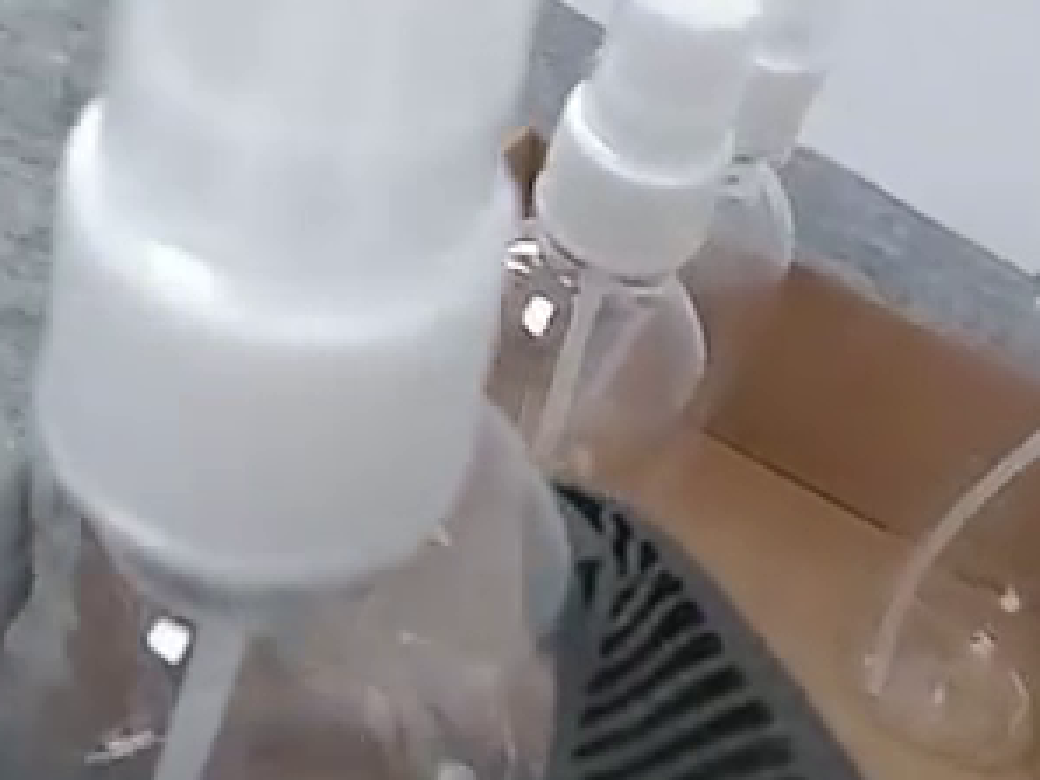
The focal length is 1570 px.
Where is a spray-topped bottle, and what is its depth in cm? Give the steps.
Location: (597, 372)
Edges: (533, 199), (706, 226)
Apparent size = sqrt((706 - 533)^2 + (226 - 199)^2) = 175 px
True size ≈ 2.3 cm
Distance = focal length * true size / apparent size = 1570 * 2.3 / 175 = 20.6 cm
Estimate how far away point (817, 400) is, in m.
0.339
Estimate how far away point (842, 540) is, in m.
0.337
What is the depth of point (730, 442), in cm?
35.2
